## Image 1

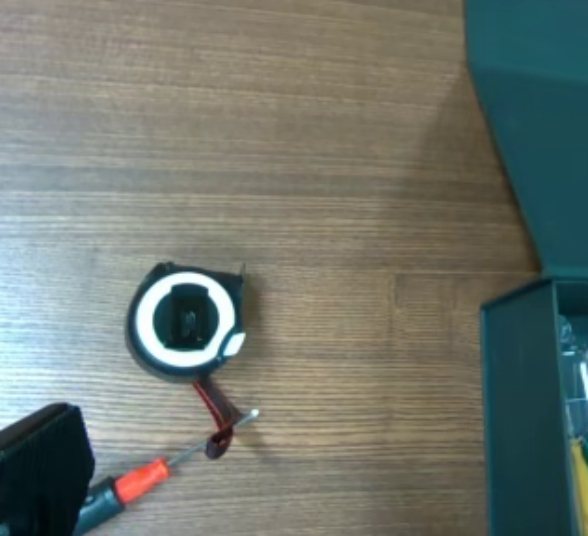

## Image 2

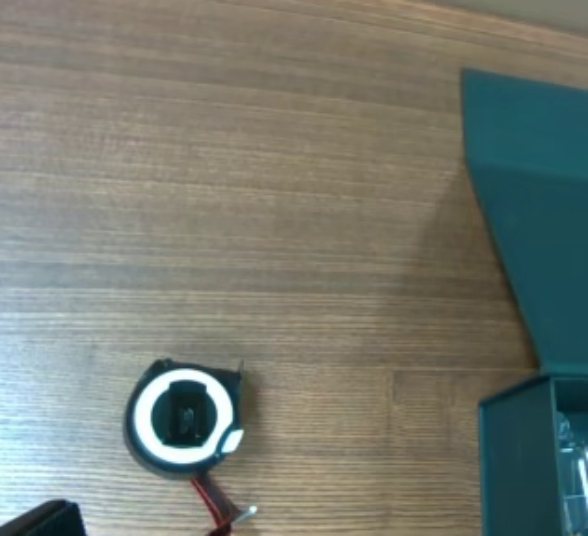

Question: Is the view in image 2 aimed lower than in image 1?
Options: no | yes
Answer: no

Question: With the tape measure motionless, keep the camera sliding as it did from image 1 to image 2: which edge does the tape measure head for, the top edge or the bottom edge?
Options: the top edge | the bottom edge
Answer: the bottom edge

